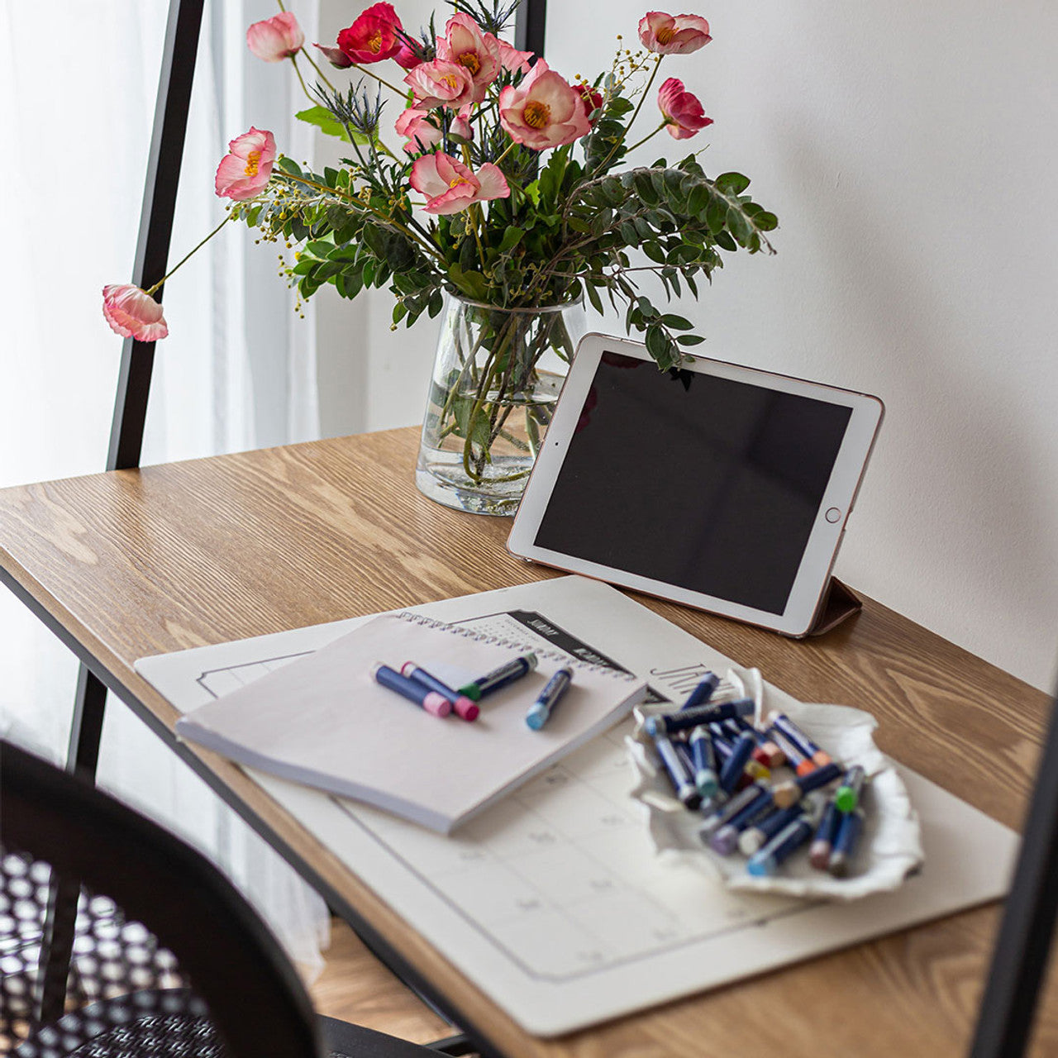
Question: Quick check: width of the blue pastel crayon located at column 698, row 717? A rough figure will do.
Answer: I'd put it at 1 centimeter.

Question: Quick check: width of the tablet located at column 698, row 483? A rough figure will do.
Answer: I'd put it at 24 centimeters.

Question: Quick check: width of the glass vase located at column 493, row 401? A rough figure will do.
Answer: I'd put it at 10 centimeters.

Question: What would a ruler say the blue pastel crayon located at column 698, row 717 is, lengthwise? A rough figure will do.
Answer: My estimate is 7 centimeters.

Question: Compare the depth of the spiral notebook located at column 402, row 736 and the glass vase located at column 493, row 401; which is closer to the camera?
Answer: The spiral notebook is nearer the lens.

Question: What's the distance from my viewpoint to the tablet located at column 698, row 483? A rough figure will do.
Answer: Close to 140 centimeters.

